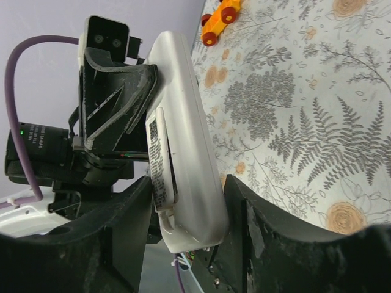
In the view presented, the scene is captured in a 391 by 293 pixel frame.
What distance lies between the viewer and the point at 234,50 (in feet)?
1.534

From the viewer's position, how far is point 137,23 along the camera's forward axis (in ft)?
2.107

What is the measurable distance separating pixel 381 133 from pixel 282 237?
23.4cm

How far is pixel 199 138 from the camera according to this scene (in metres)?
0.132

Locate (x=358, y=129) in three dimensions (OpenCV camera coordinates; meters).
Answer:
(0.160, -0.017, 0.261)

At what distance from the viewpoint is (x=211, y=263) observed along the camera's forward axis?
17.04 inches

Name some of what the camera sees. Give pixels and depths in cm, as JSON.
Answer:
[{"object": "remote", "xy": [185, 140], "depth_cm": 13.2}]

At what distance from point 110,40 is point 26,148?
0.135 meters

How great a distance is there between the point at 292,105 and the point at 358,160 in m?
0.108

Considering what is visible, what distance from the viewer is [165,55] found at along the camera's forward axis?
0.158 m

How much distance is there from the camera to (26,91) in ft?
1.937

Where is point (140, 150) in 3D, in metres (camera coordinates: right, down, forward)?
(-0.045, 0.003, 0.212)

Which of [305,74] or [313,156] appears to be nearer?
[313,156]

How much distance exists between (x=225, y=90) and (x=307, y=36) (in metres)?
0.172

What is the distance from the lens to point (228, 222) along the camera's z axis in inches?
4.69

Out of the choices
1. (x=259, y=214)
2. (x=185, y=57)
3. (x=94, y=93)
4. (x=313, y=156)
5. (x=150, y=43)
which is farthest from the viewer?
(x=150, y=43)

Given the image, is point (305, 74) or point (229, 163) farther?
point (229, 163)

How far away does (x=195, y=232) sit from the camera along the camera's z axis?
0.119 meters
